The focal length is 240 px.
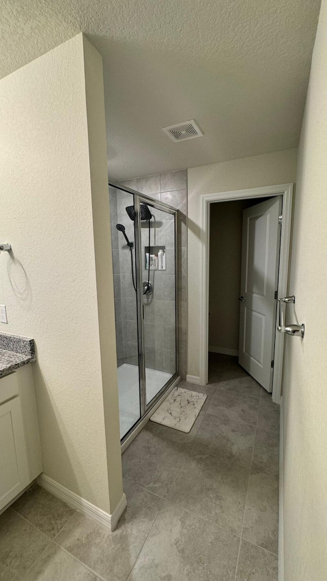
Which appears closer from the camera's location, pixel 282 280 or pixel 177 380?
pixel 282 280

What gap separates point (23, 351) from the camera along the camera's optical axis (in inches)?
54.3

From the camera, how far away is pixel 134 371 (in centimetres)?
223

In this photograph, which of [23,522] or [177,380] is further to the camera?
[177,380]

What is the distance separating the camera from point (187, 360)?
2.71m

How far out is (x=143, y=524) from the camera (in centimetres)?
130

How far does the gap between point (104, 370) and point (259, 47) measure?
5.36ft

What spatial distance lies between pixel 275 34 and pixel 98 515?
97.4 inches

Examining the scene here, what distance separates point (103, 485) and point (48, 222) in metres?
1.39

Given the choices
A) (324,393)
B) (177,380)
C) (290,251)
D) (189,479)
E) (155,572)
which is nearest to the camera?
(324,393)

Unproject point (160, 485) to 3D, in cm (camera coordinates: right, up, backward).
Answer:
(-2, -125, -152)

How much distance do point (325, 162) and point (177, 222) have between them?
1962 mm

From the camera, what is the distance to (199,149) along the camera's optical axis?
197 centimetres

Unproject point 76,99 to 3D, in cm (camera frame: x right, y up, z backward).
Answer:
(-36, 80, -99)

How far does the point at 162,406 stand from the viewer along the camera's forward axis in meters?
2.32

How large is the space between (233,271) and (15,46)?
2937 mm

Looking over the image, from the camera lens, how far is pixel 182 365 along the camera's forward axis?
9.02ft

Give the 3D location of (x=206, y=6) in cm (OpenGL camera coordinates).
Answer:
(16, 104, -87)

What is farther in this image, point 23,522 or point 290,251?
point 290,251

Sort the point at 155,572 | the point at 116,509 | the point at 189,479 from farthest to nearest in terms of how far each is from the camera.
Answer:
1. the point at 189,479
2. the point at 116,509
3. the point at 155,572

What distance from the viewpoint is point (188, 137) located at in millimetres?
1775

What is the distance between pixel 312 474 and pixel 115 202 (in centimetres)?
201

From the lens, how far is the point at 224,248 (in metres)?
3.34
